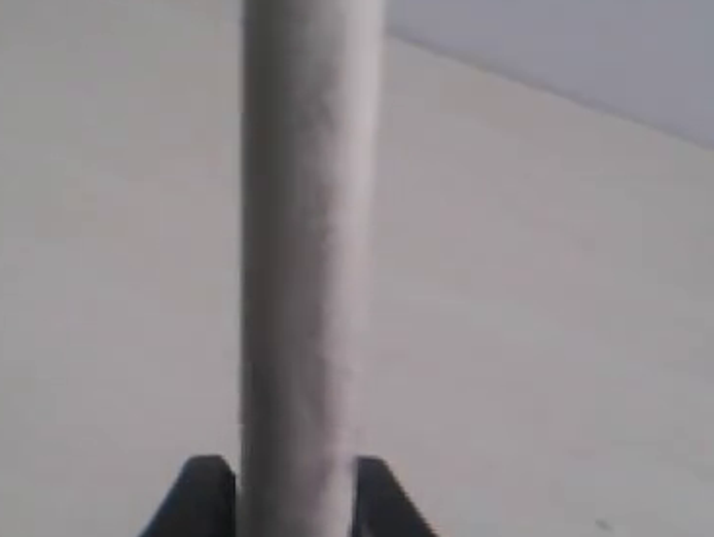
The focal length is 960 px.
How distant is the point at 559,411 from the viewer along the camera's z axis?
0.996ft

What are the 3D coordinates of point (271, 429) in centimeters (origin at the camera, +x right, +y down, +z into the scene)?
(-0.7, 1.4, 8.2)

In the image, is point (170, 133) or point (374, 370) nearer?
point (374, 370)

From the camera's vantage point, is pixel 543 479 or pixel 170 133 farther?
pixel 170 133

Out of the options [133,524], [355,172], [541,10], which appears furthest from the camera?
[541,10]

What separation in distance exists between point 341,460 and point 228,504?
2.1 centimetres

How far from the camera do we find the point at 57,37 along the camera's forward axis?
1.174 ft

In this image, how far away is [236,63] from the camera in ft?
1.262

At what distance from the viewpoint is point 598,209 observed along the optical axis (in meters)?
0.393

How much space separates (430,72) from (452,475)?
21.2 centimetres

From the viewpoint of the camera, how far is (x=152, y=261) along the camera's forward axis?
292 mm

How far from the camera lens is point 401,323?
0.309m

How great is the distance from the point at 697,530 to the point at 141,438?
0.162m

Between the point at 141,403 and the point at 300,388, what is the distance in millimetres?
183

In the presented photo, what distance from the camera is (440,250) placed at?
34.2 centimetres

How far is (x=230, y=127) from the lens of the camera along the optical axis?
35.4 centimetres

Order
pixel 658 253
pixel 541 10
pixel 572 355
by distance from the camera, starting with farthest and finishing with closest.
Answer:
1. pixel 541 10
2. pixel 658 253
3. pixel 572 355

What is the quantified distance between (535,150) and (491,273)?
0.089 meters

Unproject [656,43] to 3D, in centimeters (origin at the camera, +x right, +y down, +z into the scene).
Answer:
(12.8, -9.7, 42.7)

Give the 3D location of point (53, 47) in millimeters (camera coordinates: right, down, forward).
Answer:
(-114, -83, 353)

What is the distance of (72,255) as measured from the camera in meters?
0.283

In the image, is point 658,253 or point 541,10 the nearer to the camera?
point 658,253
